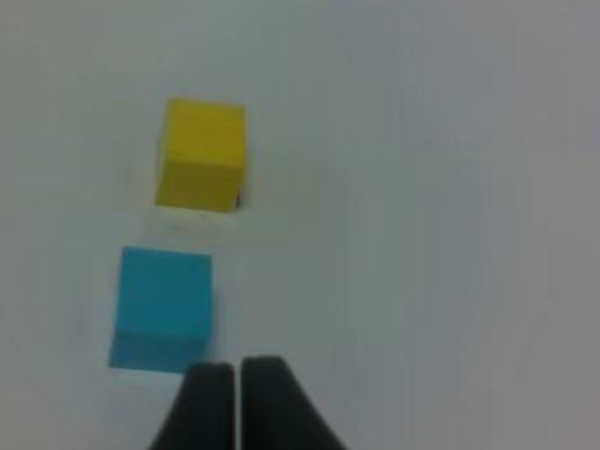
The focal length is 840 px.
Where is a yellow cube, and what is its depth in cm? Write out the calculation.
Pixel: (203, 153)
Edge pixels: (196, 209), (208, 103)
Apparent span = √((208 - 196)² + (209 - 103)²) = 107 px
Real span ≈ 5.5 cm
Distance from the camera = focal length × real span / apparent span = 840 × 5.5 / 107 = 43.2 cm
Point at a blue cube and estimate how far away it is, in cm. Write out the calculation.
Pixel: (163, 321)
Edge pixels: (157, 370), (170, 251)
Apparent span = √((170 - 157)² + (370 - 251)²) = 120 px
Real span ≈ 5.3 cm
Distance from the camera = focal length × real span / apparent span = 840 × 5.3 / 120 = 37.1 cm
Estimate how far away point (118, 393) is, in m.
0.37
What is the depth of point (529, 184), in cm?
49.4
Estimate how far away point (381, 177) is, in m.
0.47
